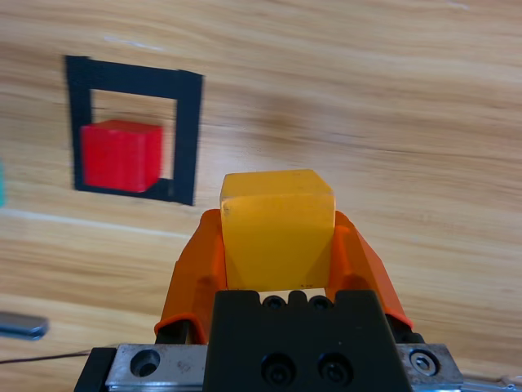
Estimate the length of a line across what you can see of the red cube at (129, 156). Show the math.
True size ≈ 5.6 cm
Edge pixels: (82, 156), (163, 156)
Size in the image = 163 - 82 = 81 px
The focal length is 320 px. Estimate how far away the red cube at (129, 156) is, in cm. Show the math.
Distance from the camera = focal length * true size / size in the image = 320 * 5.6 / 81 = 22.1 cm
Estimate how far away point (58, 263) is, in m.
0.290
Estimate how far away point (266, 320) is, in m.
0.072
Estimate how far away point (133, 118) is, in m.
0.241
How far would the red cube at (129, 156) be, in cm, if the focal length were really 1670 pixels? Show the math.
Distance from the camera = focal length * true size / size in the image = 1670 * 5.6 / 81 = 115.5 cm
